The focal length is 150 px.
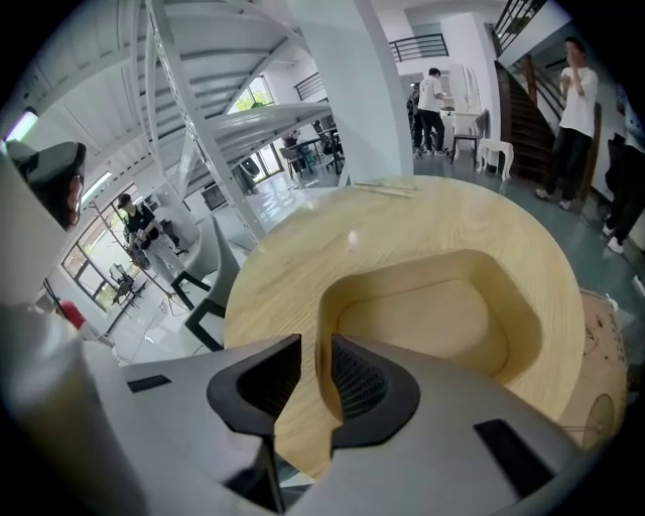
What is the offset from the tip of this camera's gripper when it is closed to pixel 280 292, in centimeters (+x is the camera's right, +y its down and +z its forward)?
(-5.5, 0.0, 11.6)

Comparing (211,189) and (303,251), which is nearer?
(303,251)

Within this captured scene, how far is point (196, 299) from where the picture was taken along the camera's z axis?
751 mm

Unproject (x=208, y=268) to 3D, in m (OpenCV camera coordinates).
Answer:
(-0.605, 0.059, 0.700)

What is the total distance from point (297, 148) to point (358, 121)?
3.279 meters

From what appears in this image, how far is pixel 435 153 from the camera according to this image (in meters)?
2.074

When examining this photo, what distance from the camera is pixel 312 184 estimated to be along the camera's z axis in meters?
2.451

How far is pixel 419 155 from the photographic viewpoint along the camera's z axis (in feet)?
6.897

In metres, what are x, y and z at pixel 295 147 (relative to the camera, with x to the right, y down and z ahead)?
(-0.573, -2.419, 2.905)

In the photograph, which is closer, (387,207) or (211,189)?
(387,207)

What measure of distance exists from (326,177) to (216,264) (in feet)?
8.012

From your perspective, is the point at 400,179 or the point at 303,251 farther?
the point at 400,179

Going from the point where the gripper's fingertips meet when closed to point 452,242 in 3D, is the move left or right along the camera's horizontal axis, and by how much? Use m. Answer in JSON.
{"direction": "right", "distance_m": 0.197}

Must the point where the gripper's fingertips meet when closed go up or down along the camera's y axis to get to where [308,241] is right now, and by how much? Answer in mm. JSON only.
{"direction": "up", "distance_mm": 85}

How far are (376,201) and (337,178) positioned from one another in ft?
7.549

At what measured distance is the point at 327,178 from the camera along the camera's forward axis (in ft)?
8.076

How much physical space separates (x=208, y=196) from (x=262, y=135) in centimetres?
411.6

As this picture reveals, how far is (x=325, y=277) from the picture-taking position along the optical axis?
0.218 meters

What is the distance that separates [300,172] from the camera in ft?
11.319

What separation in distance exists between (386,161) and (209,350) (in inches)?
36.27

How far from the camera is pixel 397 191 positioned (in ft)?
1.077

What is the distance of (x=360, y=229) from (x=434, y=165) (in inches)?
97.01

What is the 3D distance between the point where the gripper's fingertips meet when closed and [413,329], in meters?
0.096

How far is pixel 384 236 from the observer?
0.238 m

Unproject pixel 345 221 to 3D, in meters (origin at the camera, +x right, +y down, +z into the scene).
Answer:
(0.048, -0.075, 0.308)

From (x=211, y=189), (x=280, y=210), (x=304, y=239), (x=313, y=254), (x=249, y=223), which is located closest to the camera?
(x=313, y=254)

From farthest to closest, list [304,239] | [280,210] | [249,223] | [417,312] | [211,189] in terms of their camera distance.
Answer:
[211,189] > [280,210] > [249,223] > [304,239] > [417,312]
